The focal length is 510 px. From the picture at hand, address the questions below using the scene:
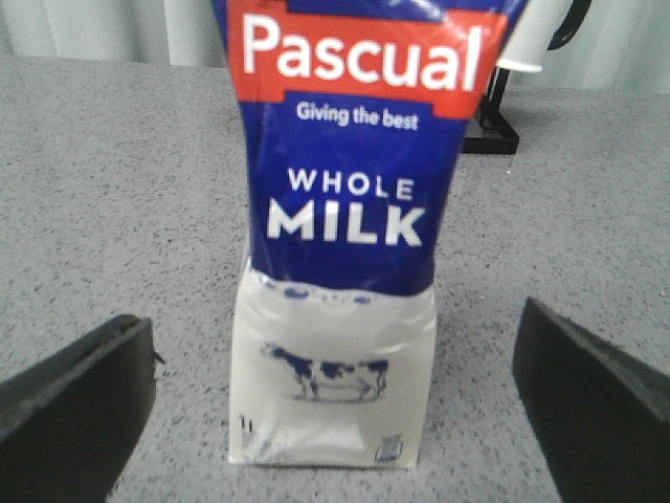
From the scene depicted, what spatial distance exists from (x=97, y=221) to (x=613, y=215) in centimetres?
35.2

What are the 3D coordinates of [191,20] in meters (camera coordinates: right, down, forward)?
(-0.149, -0.214, 0.533)

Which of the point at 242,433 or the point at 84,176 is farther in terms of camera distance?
the point at 84,176

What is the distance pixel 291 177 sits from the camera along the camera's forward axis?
0.115 metres

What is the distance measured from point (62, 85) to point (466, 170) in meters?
0.386

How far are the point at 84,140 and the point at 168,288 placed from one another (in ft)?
0.638

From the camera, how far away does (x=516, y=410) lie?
0.233 metres

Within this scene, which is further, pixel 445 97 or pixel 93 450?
pixel 445 97

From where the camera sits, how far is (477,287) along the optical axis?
0.979 ft

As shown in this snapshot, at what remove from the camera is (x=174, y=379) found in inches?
9.20

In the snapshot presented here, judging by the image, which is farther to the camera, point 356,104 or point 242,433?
point 242,433

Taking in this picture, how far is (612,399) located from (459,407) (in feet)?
0.559

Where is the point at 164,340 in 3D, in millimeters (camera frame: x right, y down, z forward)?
(-84, 55, 252)

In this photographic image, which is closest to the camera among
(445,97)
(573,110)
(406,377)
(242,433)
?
(445,97)

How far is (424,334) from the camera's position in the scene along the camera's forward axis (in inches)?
5.83

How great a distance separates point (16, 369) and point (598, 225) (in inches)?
14.02

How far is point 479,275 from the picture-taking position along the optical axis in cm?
30.7

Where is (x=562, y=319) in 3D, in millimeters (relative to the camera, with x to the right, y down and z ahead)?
(39, 15, 88)

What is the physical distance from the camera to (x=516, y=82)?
587 mm

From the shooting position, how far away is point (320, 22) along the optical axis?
0.338ft

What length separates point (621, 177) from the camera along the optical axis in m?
0.419

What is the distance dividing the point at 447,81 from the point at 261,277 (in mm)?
65

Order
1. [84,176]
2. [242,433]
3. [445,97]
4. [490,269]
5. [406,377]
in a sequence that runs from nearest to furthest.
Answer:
[445,97] → [406,377] → [242,433] → [490,269] → [84,176]
